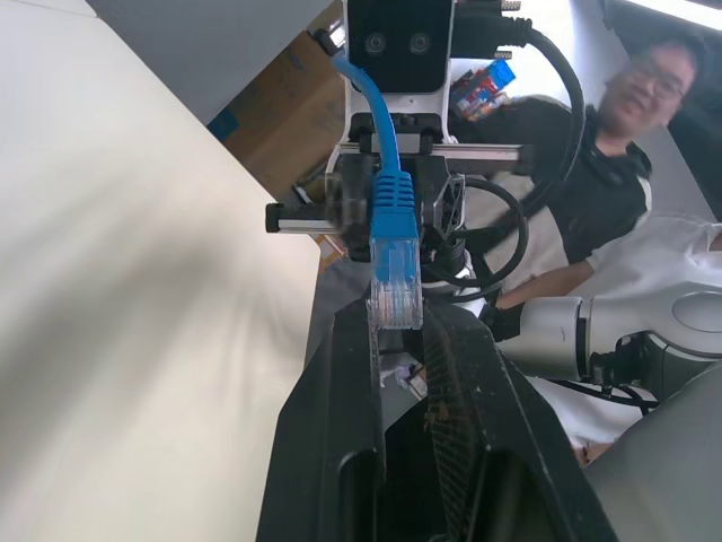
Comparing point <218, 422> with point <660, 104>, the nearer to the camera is point <218, 422>.
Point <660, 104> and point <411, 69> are 991 mm apart.
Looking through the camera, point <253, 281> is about 451 mm away.
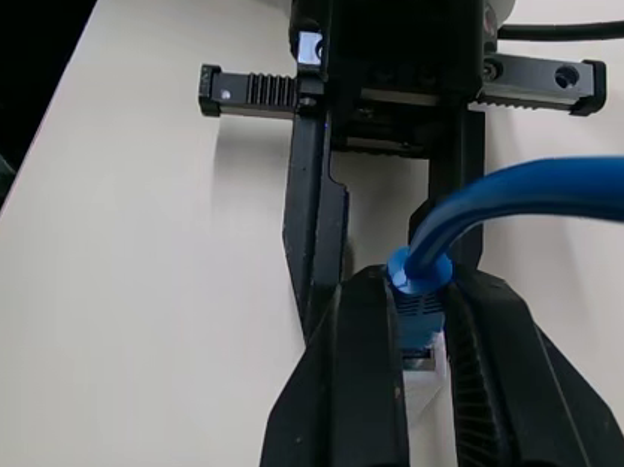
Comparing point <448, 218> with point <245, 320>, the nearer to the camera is point <448, 218>.
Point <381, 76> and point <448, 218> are 62 mm apart.
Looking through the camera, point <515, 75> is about 132 mm away.
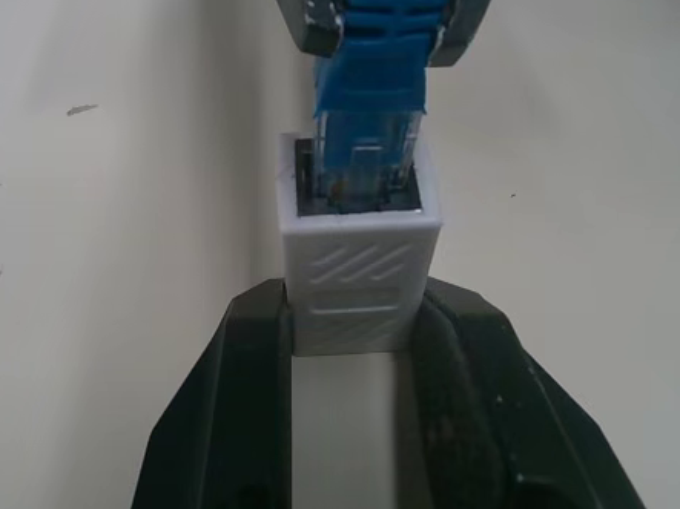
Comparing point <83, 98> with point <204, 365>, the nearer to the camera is point <204, 365>.
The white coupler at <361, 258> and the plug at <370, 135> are 17 mm apart.
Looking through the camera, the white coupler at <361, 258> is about 80 mm away.
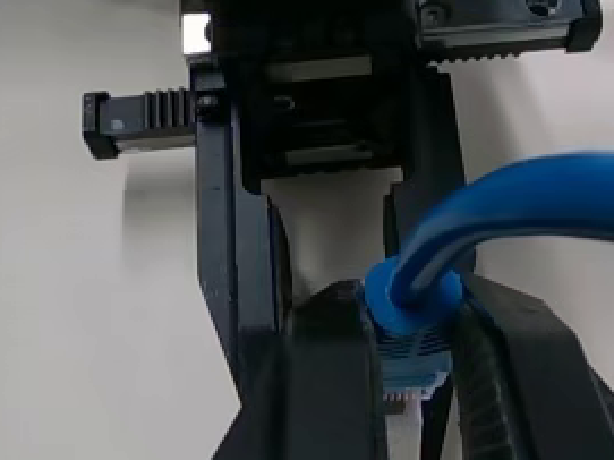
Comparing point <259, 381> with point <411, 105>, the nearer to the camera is point <259, 381>.
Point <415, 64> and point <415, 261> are 80 mm apart.
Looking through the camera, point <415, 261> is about 80 mm away.
